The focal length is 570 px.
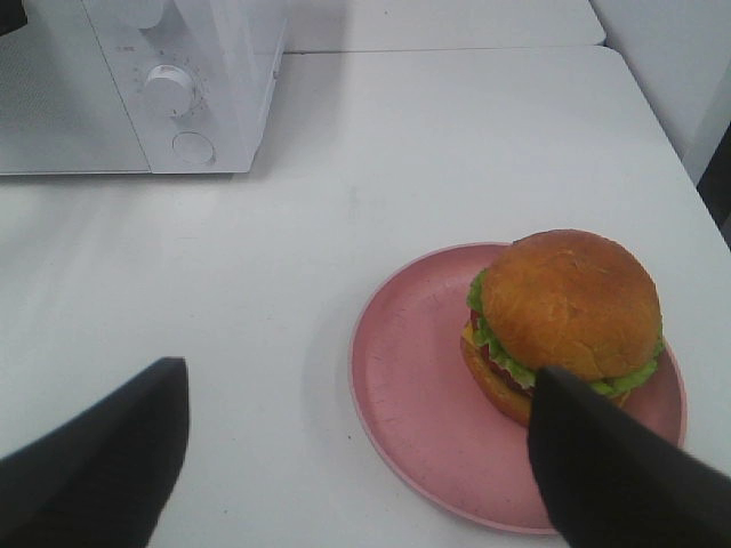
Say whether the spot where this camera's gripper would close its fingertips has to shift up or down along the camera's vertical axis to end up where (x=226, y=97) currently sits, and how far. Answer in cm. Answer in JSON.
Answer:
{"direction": "up", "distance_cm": 15.8}

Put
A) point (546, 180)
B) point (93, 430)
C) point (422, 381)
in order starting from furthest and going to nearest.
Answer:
point (546, 180) > point (422, 381) > point (93, 430)

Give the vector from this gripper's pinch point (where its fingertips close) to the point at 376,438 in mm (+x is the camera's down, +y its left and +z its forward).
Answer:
(83, -6, 230)

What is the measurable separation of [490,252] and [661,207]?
176 millimetres

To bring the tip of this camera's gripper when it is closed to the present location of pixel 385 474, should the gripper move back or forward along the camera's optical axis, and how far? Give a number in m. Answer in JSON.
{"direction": "forward", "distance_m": 0.229}

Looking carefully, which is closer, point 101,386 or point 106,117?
point 101,386

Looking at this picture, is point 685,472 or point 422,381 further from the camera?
point 422,381

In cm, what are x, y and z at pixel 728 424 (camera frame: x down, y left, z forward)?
(10.8, -22.8, 36.3)

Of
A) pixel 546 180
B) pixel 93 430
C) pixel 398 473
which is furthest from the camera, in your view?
pixel 546 180

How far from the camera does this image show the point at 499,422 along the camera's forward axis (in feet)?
1.189

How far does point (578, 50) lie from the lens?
672 mm

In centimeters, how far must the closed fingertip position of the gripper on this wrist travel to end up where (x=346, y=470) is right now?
25.3

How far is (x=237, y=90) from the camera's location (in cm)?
47.4

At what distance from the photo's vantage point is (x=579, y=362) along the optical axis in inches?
12.21

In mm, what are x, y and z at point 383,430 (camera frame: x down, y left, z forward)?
(112, -11, 361)

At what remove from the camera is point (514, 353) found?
0.325m

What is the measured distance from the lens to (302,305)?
44.0cm

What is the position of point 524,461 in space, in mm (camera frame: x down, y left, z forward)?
(126, -96, 346)

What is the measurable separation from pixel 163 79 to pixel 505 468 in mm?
367

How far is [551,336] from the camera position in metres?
0.311

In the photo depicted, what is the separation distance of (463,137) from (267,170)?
19.7cm

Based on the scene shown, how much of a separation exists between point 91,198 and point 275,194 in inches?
6.78

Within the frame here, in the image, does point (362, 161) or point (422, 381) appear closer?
point (422, 381)

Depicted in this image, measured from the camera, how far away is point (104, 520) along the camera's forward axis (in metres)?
0.077

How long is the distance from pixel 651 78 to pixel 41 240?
2.076 feet

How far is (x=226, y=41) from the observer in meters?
0.450

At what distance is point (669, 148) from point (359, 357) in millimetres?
375
